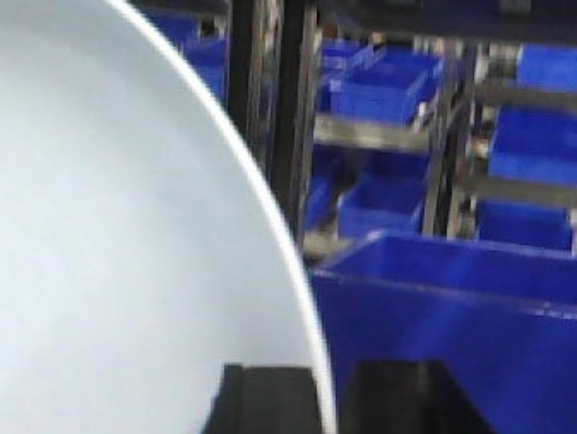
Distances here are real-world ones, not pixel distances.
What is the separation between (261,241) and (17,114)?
5.2 centimetres

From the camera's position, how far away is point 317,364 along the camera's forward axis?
0.119 m

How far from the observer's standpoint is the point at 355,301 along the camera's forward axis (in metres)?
0.816

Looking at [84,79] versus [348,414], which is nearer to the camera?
[348,414]

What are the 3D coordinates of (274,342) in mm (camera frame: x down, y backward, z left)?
(19, -130, 2)

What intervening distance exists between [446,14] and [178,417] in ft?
3.472

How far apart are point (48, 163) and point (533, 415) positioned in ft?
2.305

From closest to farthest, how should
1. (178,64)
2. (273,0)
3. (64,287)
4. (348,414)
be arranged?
(348,414)
(178,64)
(64,287)
(273,0)

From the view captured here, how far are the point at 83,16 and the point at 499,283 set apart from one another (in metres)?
1.067

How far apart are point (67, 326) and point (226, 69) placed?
86.0 cm

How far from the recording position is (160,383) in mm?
149

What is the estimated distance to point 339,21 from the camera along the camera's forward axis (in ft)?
3.528

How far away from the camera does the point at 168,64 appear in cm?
13.1

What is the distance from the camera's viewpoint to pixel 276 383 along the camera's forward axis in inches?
4.40

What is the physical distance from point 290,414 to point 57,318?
6.5 centimetres

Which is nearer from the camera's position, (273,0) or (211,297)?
(211,297)

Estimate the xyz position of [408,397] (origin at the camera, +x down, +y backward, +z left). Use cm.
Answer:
(2.3, -10.6, -1.5)

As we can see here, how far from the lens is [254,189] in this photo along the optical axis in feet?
0.429

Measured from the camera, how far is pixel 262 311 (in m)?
0.133

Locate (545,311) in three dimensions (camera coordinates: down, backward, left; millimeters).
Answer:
(87, -773, -237)

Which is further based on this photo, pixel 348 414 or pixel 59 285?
pixel 59 285

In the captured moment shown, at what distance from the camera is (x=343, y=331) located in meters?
0.820

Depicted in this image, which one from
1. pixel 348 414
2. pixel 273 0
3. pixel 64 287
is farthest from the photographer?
pixel 273 0
